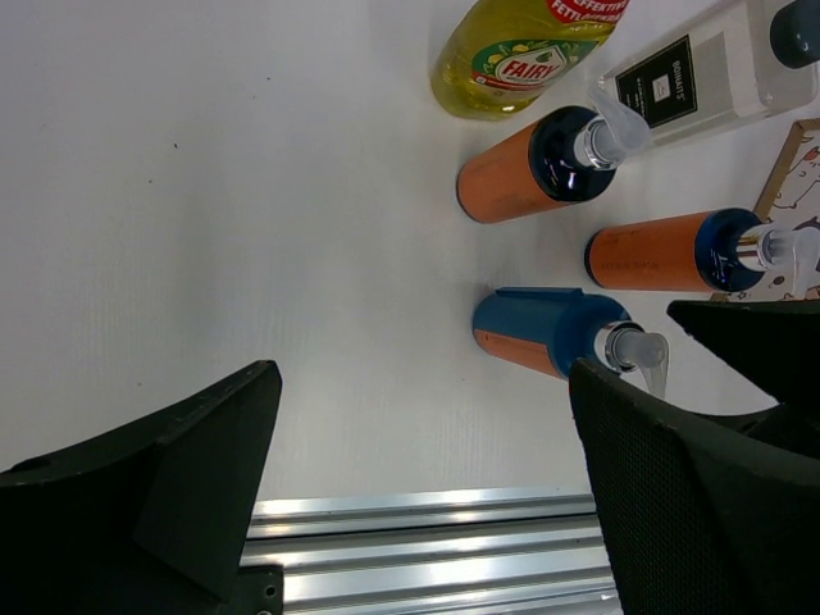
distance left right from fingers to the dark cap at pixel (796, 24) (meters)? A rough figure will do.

0.20 m right, approximately.

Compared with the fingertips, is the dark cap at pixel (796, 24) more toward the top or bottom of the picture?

The dark cap at pixel (796, 24) is closer to the top edge than the fingertips.

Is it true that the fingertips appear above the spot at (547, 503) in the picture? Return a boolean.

True.

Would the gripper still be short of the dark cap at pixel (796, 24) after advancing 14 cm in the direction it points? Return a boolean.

true

